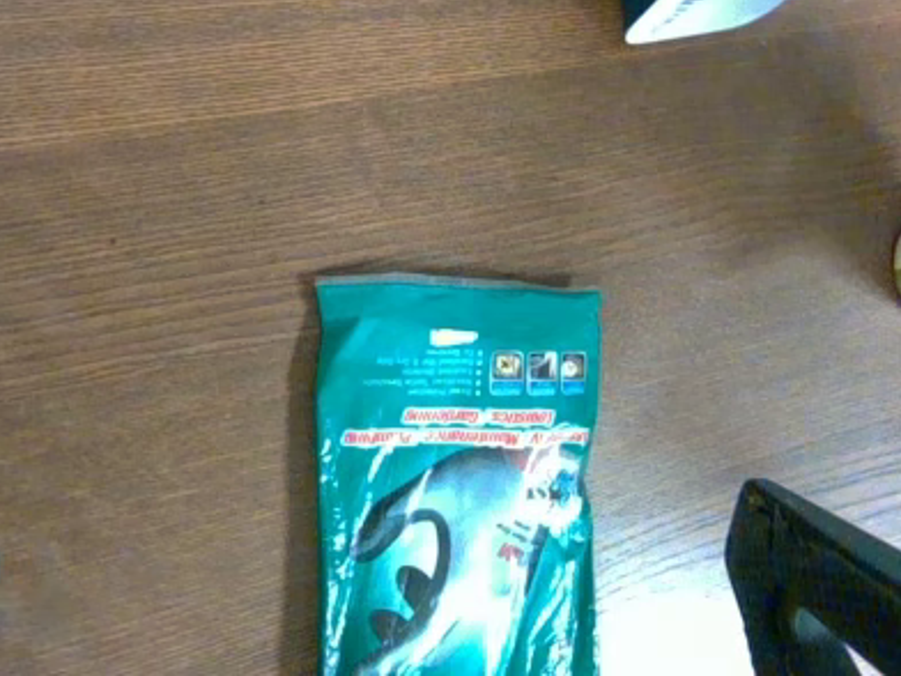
Straight-line range from the fingertips to the packet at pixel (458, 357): twenty-five centimetres.
